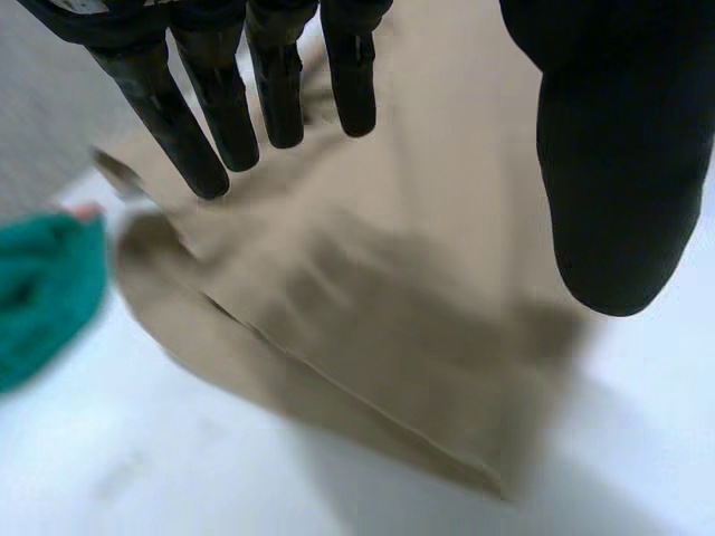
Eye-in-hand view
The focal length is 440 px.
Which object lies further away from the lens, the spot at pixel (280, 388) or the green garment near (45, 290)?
green garment near (45, 290)
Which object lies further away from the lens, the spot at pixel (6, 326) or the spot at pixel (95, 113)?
spot at pixel (95, 113)
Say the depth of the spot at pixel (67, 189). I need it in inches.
24.9
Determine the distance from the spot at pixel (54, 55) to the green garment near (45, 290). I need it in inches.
16.2
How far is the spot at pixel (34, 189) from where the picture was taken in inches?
24.1
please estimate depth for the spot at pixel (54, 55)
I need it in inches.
22.3
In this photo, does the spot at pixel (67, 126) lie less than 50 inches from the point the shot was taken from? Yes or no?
Yes.
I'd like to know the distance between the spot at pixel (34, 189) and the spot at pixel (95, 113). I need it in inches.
5.4
